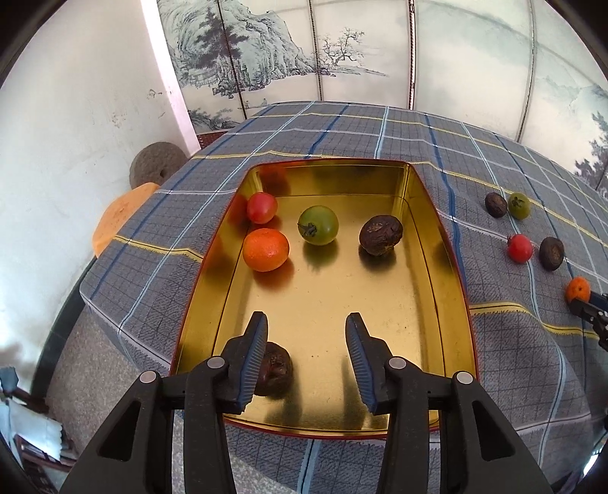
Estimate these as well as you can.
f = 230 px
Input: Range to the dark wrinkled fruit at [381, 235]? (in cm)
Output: 18.8 cm
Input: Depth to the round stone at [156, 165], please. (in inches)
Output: 47.6 in
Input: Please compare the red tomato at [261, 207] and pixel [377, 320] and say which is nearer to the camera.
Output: pixel [377, 320]
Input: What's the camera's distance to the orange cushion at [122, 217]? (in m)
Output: 0.615 m
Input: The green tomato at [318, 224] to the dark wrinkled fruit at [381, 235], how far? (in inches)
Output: 2.1 in
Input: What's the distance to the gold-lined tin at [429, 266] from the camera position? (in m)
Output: 0.180 m
